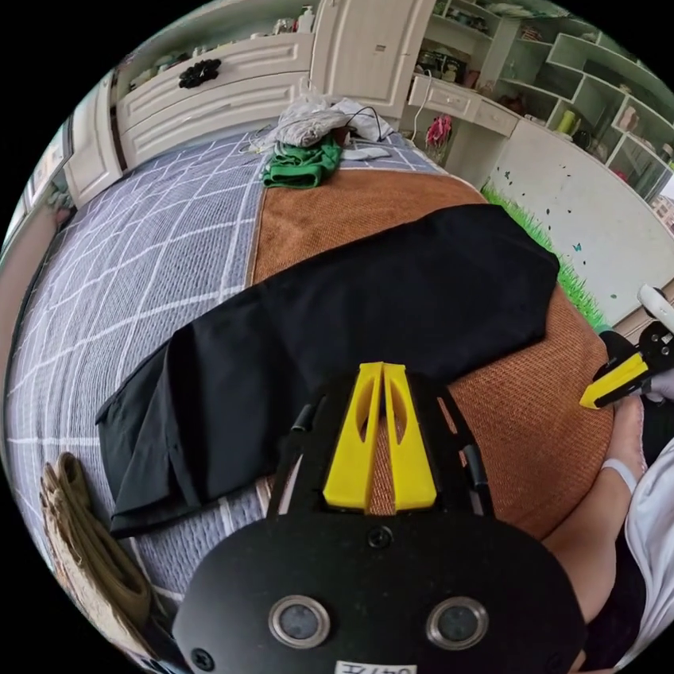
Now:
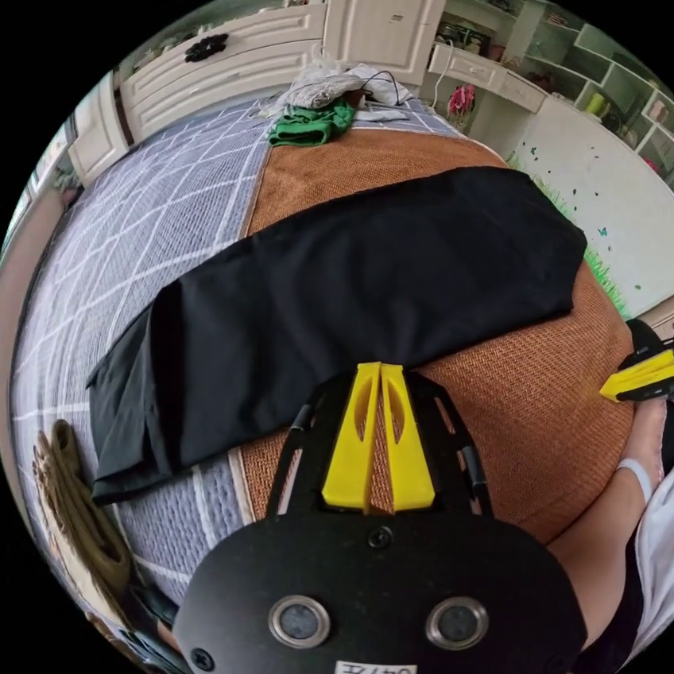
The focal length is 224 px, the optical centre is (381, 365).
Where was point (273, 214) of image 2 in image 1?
[274, 261]
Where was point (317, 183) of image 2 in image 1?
[313, 230]
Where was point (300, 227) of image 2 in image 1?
[303, 276]
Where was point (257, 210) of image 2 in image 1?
[259, 256]
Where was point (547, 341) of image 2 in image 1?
[525, 366]
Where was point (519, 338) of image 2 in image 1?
[499, 366]
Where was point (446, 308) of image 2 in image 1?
[435, 347]
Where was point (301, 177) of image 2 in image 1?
[298, 223]
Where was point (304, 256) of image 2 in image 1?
[309, 304]
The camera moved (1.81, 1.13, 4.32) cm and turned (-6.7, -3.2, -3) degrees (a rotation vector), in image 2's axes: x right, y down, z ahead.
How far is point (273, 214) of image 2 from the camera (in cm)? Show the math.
Same point in image 1: (274, 261)
Lens distortion: too large to triangulate
Depth by eye ≈ 30.6 cm
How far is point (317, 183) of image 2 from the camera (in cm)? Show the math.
Same point in image 1: (313, 230)
Lens distortion: too large to triangulate
Depth by eye ≈ 33.8 cm
